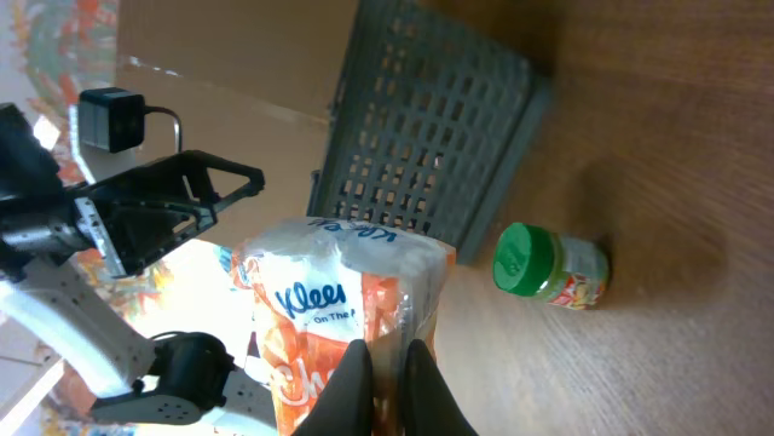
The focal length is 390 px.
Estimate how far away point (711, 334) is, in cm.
25.3
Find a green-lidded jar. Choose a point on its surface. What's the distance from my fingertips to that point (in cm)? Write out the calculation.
Where the fingertips would meet: at (382, 361), depth ≈ 9.5 cm
Green-lidded jar: at (549, 267), depth ≈ 33.6 cm
Ahead = object depth - fingertip depth = 33.6 - 9.5 = 24.1 cm
Right of the fingertips ≈ 14.3 cm
Down from the fingertips ≈ 0.8 cm
Distance = sqrt(ahead^2 + right^2 + down^2) = sqrt(24.1^2 + 14.3^2 + 0.8^2) = 28.0 cm
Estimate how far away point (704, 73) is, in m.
0.312
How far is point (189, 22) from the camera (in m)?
0.860
